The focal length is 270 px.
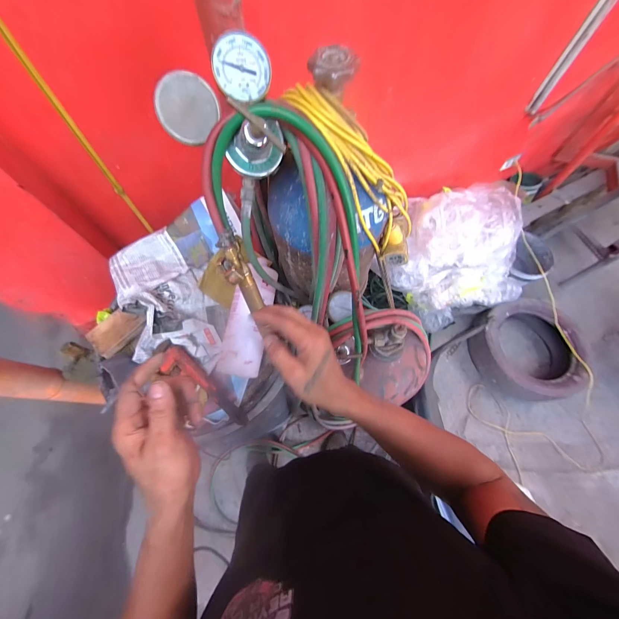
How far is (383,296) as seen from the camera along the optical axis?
1451 mm

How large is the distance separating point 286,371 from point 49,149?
661 millimetres

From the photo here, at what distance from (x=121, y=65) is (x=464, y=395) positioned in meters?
1.73

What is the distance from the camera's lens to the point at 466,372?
1438mm

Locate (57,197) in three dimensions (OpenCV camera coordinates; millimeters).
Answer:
(-544, -243, 581)

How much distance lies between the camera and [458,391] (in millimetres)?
1418

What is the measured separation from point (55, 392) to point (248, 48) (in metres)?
0.89

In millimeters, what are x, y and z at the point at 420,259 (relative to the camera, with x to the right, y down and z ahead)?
(482, -215, 1163)

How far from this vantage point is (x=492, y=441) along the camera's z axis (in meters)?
1.35

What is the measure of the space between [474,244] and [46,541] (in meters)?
2.38

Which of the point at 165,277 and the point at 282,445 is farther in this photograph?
the point at 282,445

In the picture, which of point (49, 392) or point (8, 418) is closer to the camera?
point (49, 392)

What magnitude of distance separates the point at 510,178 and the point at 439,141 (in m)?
0.82

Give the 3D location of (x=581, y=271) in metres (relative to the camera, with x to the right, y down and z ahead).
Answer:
(1.572, -0.220, 1.549)

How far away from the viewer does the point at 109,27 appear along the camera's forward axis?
45.0cm

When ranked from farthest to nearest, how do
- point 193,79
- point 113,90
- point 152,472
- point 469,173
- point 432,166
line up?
point 469,173 > point 432,166 > point 113,90 > point 193,79 > point 152,472

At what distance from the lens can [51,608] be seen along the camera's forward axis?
1.21 meters

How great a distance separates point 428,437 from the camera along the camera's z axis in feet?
1.11

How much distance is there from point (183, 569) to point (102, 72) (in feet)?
2.52

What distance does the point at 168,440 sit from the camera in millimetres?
257

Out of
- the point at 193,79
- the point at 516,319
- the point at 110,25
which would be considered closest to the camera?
the point at 193,79

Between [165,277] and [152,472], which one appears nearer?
[152,472]

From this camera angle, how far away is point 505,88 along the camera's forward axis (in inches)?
39.96
